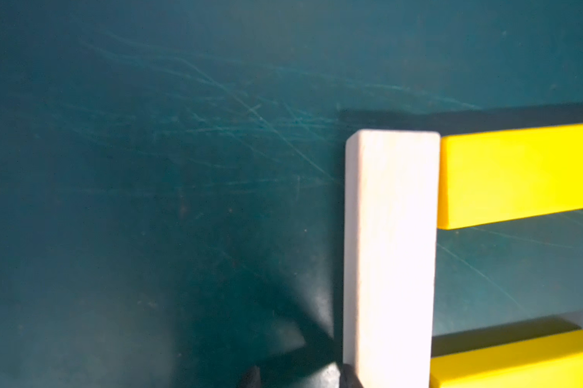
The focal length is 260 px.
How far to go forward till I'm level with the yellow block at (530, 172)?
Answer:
Still 2.3 centimeters.
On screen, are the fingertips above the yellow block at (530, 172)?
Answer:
No.
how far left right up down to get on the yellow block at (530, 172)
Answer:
Jog 7.9 centimeters to the right and 5.9 centimeters up.
